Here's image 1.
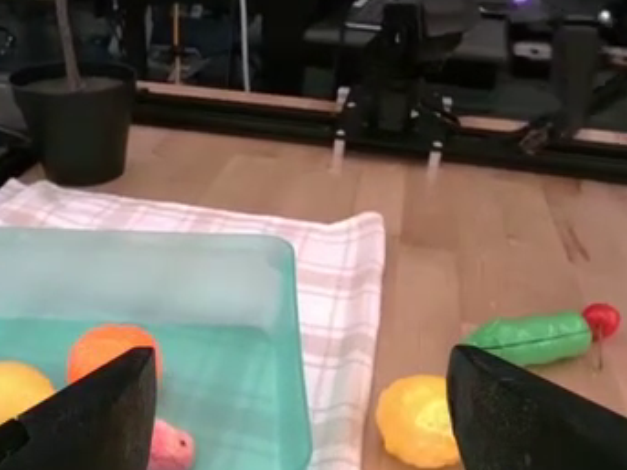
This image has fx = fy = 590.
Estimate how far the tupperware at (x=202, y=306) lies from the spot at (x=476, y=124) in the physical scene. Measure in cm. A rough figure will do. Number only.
47
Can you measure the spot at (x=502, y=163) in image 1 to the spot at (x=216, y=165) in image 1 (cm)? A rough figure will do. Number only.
31
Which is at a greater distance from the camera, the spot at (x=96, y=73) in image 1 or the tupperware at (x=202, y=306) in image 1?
spot at (x=96, y=73) in image 1
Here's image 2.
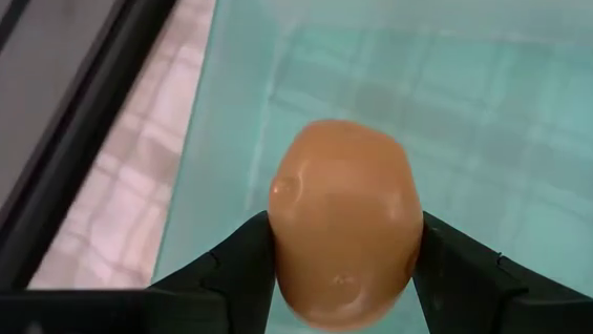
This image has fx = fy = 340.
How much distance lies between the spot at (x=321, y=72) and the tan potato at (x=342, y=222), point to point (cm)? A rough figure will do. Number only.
13
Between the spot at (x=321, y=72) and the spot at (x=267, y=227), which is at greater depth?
spot at (x=321, y=72)
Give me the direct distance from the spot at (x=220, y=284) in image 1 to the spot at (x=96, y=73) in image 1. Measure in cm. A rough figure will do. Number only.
32
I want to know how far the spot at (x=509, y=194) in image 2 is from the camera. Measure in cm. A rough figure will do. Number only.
16
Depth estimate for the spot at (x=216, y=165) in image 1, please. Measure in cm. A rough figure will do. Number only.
63
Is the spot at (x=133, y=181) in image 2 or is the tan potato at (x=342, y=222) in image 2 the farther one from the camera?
spot at (x=133, y=181) in image 2
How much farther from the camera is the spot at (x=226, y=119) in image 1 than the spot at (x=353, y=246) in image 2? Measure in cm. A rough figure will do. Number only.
63
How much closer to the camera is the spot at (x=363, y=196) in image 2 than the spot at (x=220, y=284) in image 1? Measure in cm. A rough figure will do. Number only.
30
